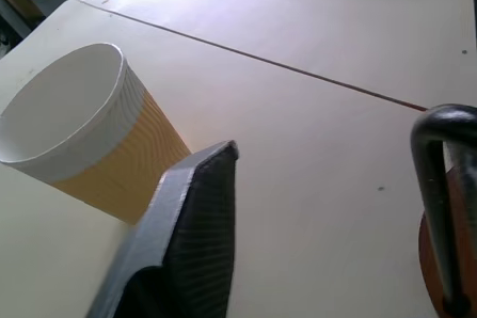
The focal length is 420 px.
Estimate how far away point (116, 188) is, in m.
0.196
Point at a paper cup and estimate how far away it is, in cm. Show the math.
Location: (83, 128)
Edges: (55, 186), (137, 77)
Size in pixels = √((137 - 55)² + (186 - 77)²) = 136 px
True size ≈ 6.0 cm
Depth = focal length · true size / size in pixels = 420 · 6.0 / 136 = 18.5 cm
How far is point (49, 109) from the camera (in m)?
0.198
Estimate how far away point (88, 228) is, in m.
0.248
